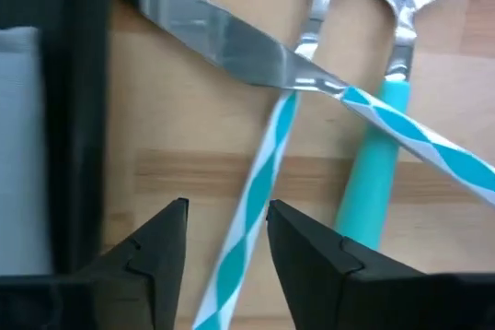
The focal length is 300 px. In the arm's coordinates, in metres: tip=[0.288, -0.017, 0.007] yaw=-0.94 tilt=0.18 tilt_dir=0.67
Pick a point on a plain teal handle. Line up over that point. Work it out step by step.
Plain teal handle: pixel (369, 184)
Where the gripper would land: (229, 200)
Offset right in the picture ~ 0.051 m
Offset up in the picture ~ 0.010 m
Picture right, in the arm's axes = (cos(yaw), sin(yaw)) = (cos(-0.94), sin(-0.94)) = (0.590, -0.808)
Picture up, in the arm's axes = (-sin(yaw), cos(yaw)) = (0.808, 0.590)
Move = offset right * picture right + offset up * picture up = 0.051 * (0.590, -0.808) + 0.010 * (0.808, 0.590) = (0.038, -0.035) m
Goal = tip + move = (0.288, -0.017) + (0.038, -0.035) = (0.326, -0.052) m
Distance to move = sqrt(0.038**2 + (-0.035)**2) = 0.052 m
Lined up to begin with (within 0.02 m)? 0.052 >= 0.02, so no
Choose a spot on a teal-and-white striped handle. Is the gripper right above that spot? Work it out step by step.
Teal-and-white striped handle: pixel (260, 188)
Where the gripper would land: (229, 200)
Offset right in the picture ~ 0.013 m
Offset up in the picture ~ 0.006 m
Picture right, in the arm's axes = (cos(yaw), sin(yaw)) = (cos(-0.94), sin(-0.94)) = (0.590, -0.808)
Picture up, in the arm's axes = (-sin(yaw), cos(yaw)) = (0.808, 0.590)
Move = offset right * picture right + offset up * picture up = 0.013 * (0.590, -0.808) + 0.006 * (0.808, 0.590) = (0.013, -0.007) m
Goal = tip + move = (0.288, -0.017) + (0.013, -0.007) = (0.301, -0.024) m
Distance to move = sqrt(0.013**2 + (-0.007)**2) = 0.015 m
Lined up (within 0.02 m)? 0.015 < 0.02, so yes
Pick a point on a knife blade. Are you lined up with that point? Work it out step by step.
Knife blade: pixel (216, 37)
Where the gripper would land: (229, 200)
Offset right in the picture ~ -0.006 m
Offset up in the picture ~ 0.065 m
Picture right, in the arm's axes = (cos(yaw), sin(yaw)) = (cos(-0.94), sin(-0.94)) = (0.590, -0.808)
Picture up, in the arm's axes = (-sin(yaw), cos(yaw)) = (0.808, 0.590)
Move = offset right * picture right + offset up * picture up = -0.006 * (0.590, -0.808) + 0.065 * (0.808, 0.590) = (0.049, 0.043) m
Goal = tip + move = (0.288, -0.017) + (0.049, 0.043) = (0.337, 0.026) m
Distance to move = sqrt(0.049**2 + 0.043**2) = 0.065 m
Lined up (within 0.02 m)? 0.065 >= 0.02, so no
